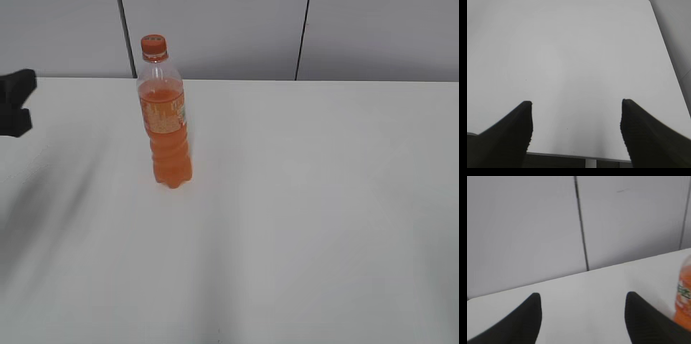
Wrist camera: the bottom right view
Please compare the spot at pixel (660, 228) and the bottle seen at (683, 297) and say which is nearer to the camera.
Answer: The bottle seen at (683, 297)
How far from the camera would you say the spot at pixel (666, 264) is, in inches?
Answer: 20.6 in
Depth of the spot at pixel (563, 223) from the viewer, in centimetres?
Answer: 51.7 cm
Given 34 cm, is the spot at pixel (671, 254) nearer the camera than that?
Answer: No
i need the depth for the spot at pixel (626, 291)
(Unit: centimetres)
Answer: 45.4 cm
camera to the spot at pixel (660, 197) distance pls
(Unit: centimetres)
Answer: 53.8 cm
